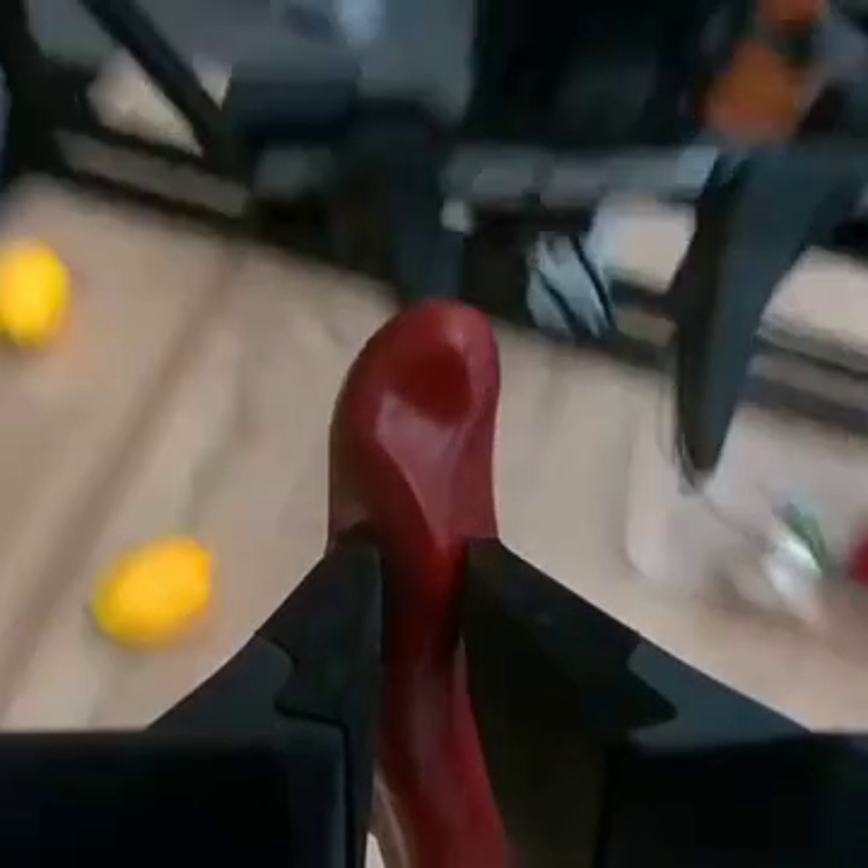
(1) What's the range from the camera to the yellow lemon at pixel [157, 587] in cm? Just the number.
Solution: 40
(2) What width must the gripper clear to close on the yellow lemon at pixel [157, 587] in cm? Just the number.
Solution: 6
